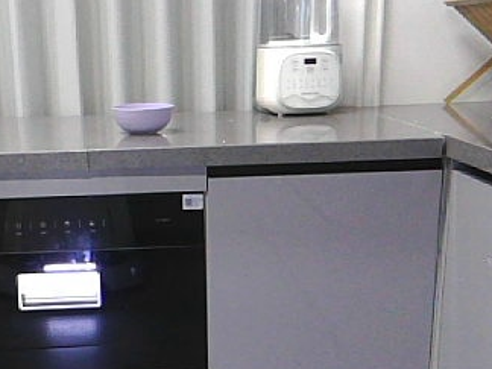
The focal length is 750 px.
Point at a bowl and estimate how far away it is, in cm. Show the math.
Location: (140, 119)
Edges: (118, 120), (171, 116)
Apparent span = sqrt((171 - 118)**2 + (120 - 116)**2) = 53 px
True span ~ 11.0 cm
Distance = focal length * true span / apparent span = 750 * 11.0 / 53 = 155.7 cm
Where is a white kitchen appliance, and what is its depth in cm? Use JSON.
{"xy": [298, 50], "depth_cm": 179.0}
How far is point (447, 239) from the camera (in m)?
1.463
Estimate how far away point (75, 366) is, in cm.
153.4
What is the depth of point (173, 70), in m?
1.999
